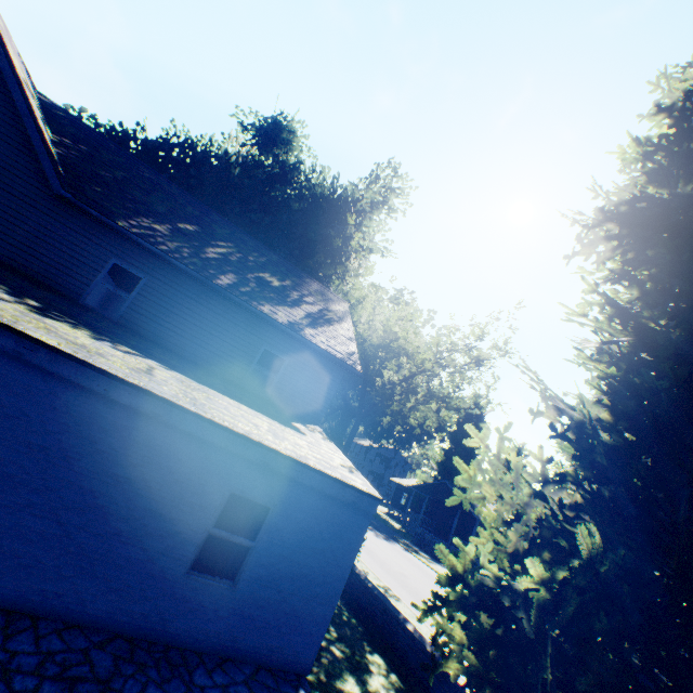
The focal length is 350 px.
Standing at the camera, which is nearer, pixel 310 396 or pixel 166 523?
pixel 166 523

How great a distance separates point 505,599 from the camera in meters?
3.97

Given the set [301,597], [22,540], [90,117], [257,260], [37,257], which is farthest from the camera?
[90,117]

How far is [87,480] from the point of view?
5410 millimetres

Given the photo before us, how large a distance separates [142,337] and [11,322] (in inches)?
189

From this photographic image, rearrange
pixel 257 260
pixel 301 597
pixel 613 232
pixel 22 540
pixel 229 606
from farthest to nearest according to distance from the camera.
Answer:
pixel 257 260 → pixel 613 232 → pixel 301 597 → pixel 229 606 → pixel 22 540

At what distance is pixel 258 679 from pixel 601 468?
683 cm

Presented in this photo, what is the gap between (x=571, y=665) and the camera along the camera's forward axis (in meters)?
4.91

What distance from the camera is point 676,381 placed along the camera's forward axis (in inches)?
198

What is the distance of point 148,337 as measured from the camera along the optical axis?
33.9 feet

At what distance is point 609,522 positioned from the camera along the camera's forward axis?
17.5 ft

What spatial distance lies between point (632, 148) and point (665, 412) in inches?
227

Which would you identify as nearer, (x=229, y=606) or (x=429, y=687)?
(x=229, y=606)

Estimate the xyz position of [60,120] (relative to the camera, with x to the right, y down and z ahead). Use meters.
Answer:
(-10.77, -8.49, 13.03)

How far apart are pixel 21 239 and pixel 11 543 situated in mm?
8071

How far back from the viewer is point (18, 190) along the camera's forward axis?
366 inches

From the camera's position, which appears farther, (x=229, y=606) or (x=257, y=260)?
(x=257, y=260)

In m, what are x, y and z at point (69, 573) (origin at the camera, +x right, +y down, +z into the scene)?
(-4.17, 3.42, 5.22)

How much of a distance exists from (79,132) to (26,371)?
514 inches

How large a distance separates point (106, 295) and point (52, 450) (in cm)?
1561

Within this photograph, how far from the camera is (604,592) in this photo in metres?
3.35

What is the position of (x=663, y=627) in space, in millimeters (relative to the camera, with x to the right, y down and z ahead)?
(3288, 2917, 3598)

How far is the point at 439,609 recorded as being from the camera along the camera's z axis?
4523 mm
